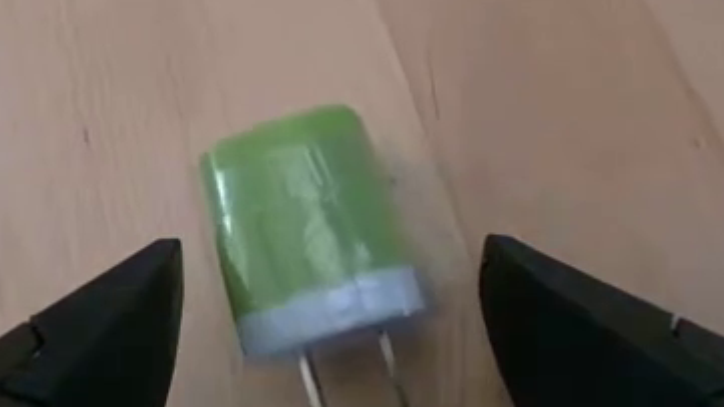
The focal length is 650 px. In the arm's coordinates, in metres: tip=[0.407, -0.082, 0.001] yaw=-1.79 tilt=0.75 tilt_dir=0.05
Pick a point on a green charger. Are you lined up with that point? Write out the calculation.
Green charger: pixel (301, 251)
Spot straight below the gripper: (340, 266)
Offset right in the picture ≈ -0.003 m
Offset up in the picture ≈ -0.001 m
Picture right, in the arm's axes = (cos(yaw), sin(yaw)) = (cos(-1.79), sin(-1.79)) = (-0.217, -0.976)
Picture up, in the arm's axes = (-sin(yaw), cos(yaw)) = (0.976, -0.217)
Move = offset right × picture right + offset up × picture up = -0.003 × (-0.217, -0.976) + (-0.001) × (0.976, -0.217) = (0.000, 0.003) m
Goal = tip + move = (0.407, -0.082) + (0.000, 0.003) = (0.407, -0.079) m
Length of the move = √(0.000² + 0.003²) = 0.003 m
Lined up (within 0.02 m)? 0.003 < 0.02, so yes
